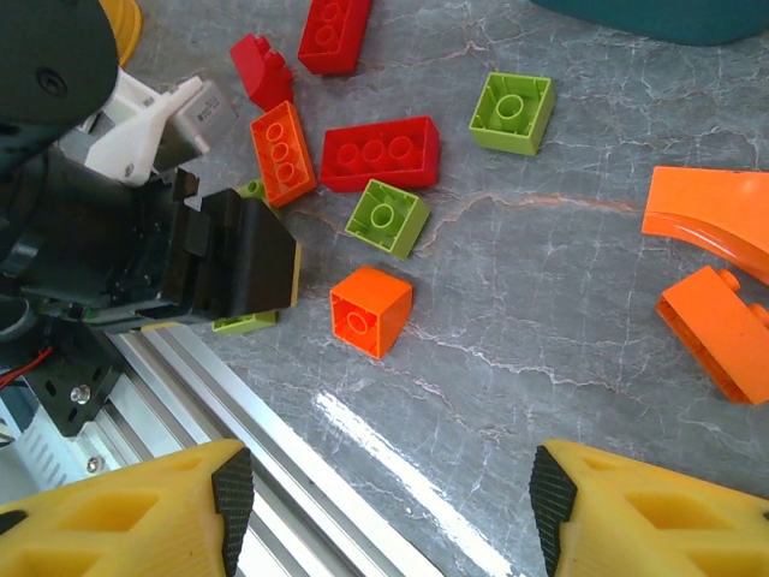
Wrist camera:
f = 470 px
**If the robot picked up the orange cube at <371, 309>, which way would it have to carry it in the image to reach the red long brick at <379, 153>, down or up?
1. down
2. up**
2.

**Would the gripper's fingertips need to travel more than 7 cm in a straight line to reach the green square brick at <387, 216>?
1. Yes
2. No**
1.

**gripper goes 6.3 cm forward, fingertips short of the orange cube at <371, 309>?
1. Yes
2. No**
1.

